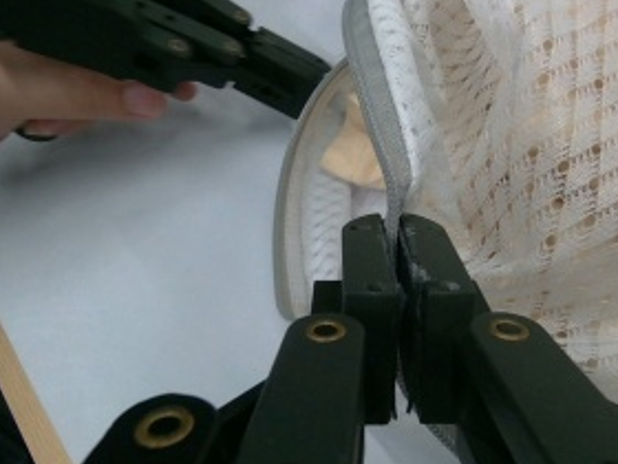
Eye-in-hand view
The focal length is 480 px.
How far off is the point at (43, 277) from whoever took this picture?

About 24.8 centimetres.

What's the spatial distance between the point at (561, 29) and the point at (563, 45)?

About 0.4 centimetres.

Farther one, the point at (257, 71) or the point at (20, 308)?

The point at (20, 308).

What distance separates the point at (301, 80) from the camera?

About 20.4 centimetres.

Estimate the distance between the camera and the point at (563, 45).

About 11.2 centimetres.

